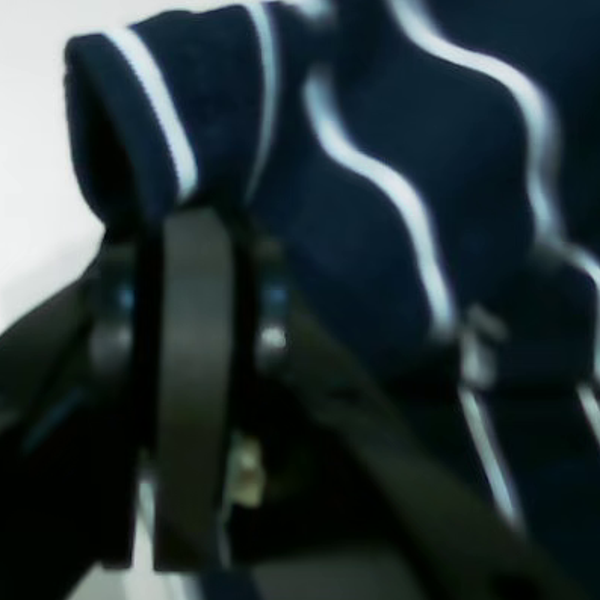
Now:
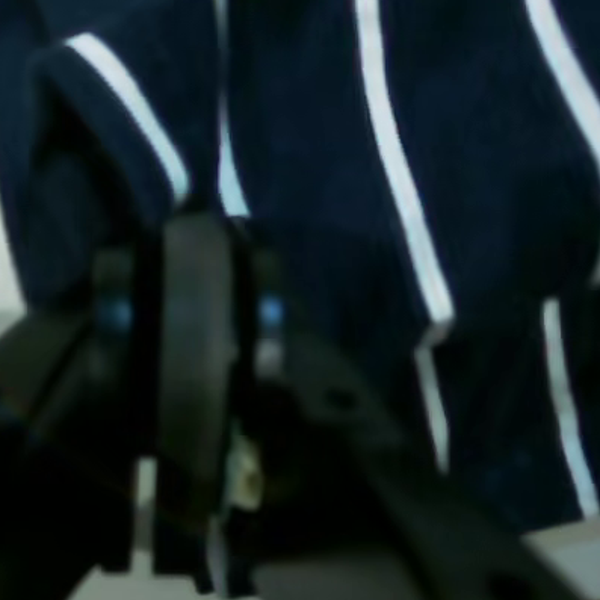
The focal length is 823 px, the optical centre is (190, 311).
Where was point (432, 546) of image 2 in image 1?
on the gripper
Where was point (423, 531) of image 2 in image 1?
on the gripper
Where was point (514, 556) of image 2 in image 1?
on the gripper
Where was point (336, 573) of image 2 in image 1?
on the gripper
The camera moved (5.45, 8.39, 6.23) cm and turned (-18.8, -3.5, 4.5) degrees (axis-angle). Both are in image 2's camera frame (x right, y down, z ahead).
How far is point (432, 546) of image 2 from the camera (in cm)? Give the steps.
Same point in image 1: it moves with the camera, so can't triangulate
Estimated depth ≈ 6.7 cm
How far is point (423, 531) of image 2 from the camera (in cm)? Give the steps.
Same point in image 1: it moves with the camera, so can't triangulate
Estimated depth ≈ 6.9 cm
